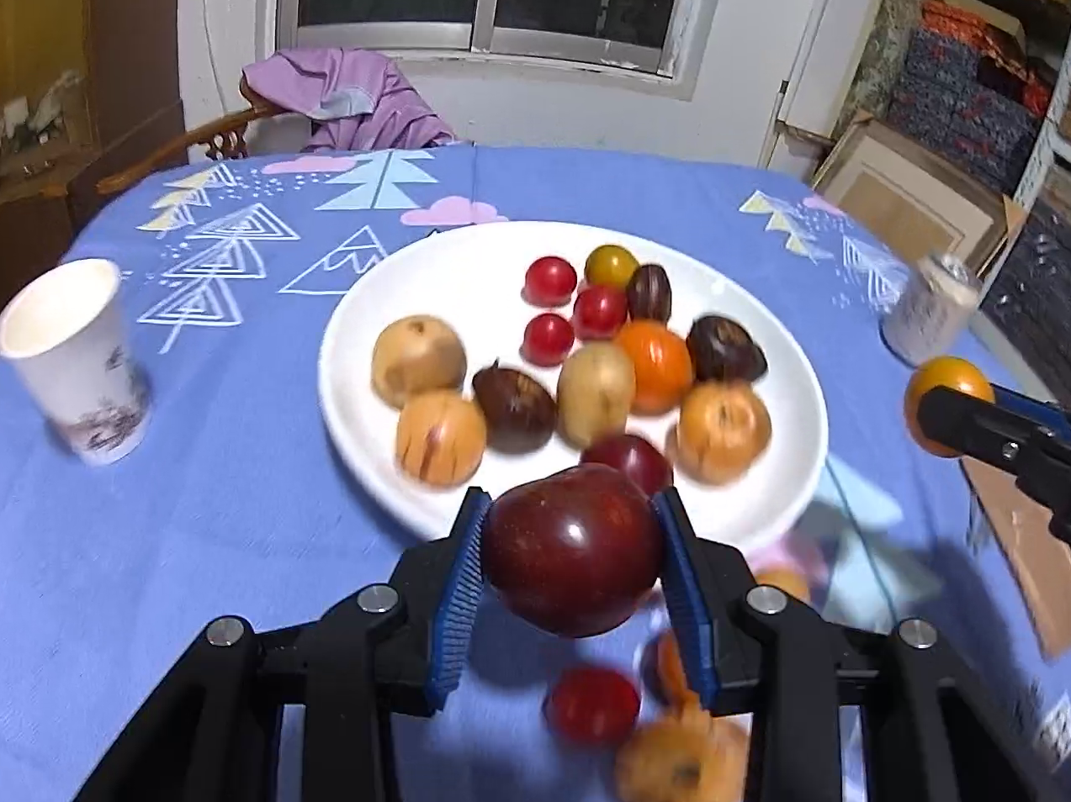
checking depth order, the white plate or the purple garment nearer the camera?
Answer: The white plate.
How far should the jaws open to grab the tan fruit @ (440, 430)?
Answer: 36 mm.
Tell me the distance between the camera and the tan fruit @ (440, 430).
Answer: 197 mm.
